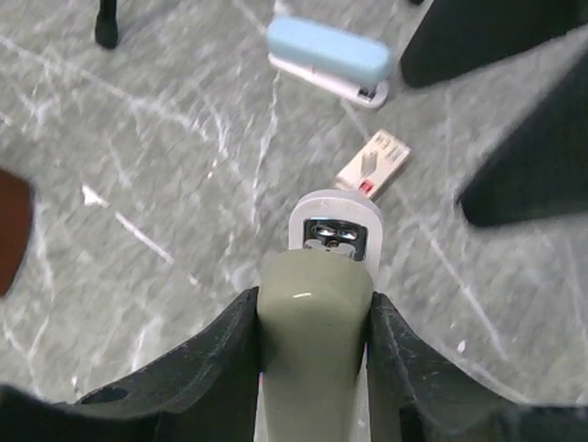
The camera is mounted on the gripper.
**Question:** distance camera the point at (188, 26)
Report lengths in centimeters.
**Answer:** 46.6

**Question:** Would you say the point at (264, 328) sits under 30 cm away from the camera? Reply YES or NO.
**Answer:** YES.

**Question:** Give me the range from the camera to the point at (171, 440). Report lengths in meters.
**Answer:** 0.067

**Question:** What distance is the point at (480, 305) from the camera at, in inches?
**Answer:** 14.0

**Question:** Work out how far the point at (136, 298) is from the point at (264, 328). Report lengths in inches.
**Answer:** 10.4

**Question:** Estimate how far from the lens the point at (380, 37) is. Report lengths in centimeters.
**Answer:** 45.5

